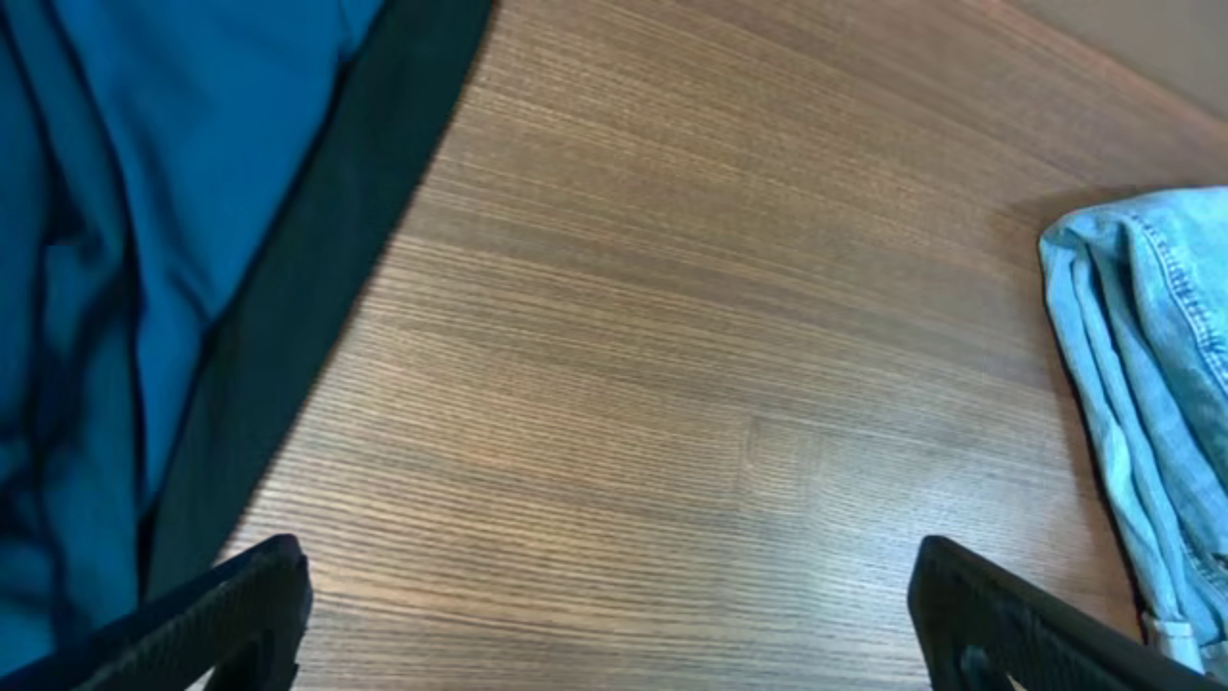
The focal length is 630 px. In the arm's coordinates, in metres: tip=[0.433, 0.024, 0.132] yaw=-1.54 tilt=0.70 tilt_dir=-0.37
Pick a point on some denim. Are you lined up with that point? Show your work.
Denim: at (1136, 250)
Going straight down, the gripper lands at: (488, 502)
Offset right in the image ≈ 0.310 m
Offset up in the image ≈ 0.124 m
Image right, in the arm's axes = (cos(yaw), sin(yaw)) = (cos(-1.54), sin(-1.54)) = (0.031, -1.000)
Image up, in the arm's axes = (-sin(yaw), cos(yaw)) = (1.000, 0.031)
Move = offset right · image right + offset up · image up = 0.310 · (0.031, -1.000) + 0.124 · (1.000, 0.031) = (0.134, -0.306) m
New position = tip + move = (0.433, 0.024) + (0.134, -0.306) = (0.567, -0.282) m
Length of the move = √(0.134² + (-0.306)²) = 0.334 m
Lined up (within 0.02 m)? 0.334 ≥ 0.02, so no
